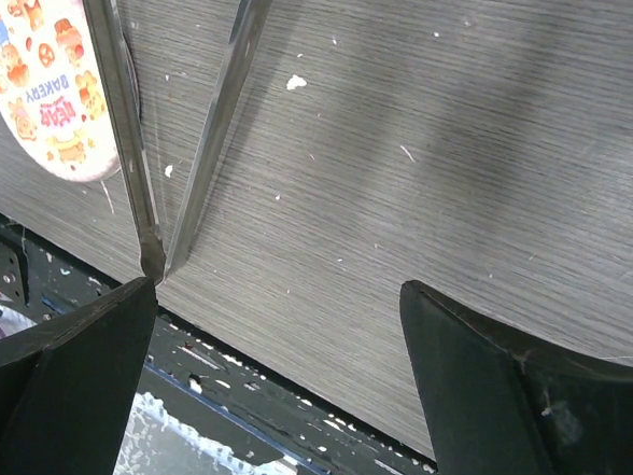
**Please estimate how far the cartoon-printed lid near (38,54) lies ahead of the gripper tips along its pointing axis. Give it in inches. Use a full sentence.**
The forward distance from the fingertips along the gripper's axis to the cartoon-printed lid near (38,54) is 7.1 in.

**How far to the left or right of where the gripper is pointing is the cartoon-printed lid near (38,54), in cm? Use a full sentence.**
The TCP must translate sideways to align with the cartoon-printed lid near (38,54), by 15.4 cm to the left.

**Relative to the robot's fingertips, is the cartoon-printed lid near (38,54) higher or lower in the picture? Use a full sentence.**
The cartoon-printed lid near (38,54) is higher in the picture.

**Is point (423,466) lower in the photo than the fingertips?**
Yes.

